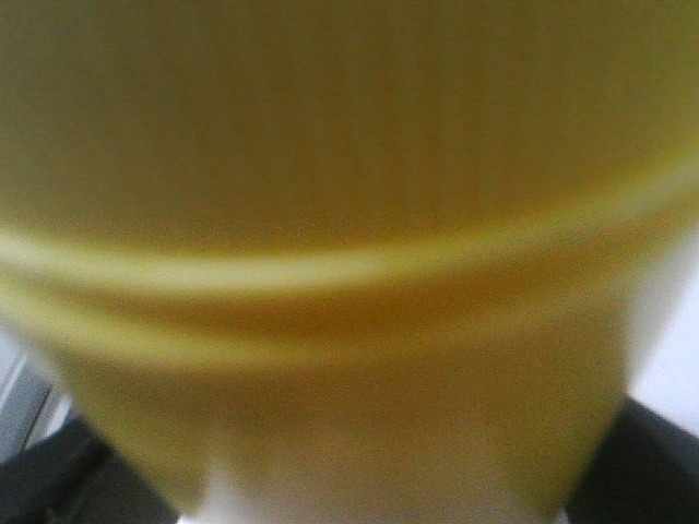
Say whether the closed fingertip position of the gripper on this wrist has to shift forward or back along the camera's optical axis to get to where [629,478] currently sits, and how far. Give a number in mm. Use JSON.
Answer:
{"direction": "back", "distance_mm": 38}

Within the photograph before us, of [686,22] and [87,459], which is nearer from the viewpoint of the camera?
[87,459]

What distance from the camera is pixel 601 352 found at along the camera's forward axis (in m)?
0.19

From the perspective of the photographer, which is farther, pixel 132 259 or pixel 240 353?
pixel 132 259

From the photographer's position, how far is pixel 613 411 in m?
0.09

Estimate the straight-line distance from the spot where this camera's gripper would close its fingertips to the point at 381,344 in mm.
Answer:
79

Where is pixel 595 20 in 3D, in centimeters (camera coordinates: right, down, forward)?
(12.9, -11.8, 28.0)

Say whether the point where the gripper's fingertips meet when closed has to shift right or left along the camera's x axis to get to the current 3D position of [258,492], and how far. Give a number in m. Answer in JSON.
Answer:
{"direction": "left", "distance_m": 0.027}

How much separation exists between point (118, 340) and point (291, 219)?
107 mm

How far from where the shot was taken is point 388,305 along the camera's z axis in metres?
0.21

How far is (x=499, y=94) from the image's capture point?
30.7 centimetres

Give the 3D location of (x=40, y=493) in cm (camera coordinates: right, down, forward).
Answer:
(-3.9, 3.1, 6.9)

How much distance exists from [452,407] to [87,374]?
0.444ft

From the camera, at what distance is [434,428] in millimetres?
157

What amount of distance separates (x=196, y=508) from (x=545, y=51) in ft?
0.90

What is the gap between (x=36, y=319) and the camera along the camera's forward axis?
235 mm

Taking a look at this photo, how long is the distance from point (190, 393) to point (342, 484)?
0.07 m

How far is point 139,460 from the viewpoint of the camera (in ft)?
0.31

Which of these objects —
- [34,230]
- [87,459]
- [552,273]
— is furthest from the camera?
[34,230]

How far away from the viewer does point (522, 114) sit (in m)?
0.30

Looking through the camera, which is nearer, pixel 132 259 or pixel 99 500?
pixel 99 500

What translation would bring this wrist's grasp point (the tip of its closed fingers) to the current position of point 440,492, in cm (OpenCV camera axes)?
(2.0, 2.8, 1.6)

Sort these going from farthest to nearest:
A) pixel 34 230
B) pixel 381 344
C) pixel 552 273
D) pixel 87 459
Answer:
pixel 34 230 > pixel 552 273 > pixel 381 344 > pixel 87 459

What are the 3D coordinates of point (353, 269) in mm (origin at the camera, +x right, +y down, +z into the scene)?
(3, 8, 226)

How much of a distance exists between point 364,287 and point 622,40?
191 millimetres

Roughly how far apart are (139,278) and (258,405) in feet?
0.32

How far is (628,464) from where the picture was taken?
7.9 cm
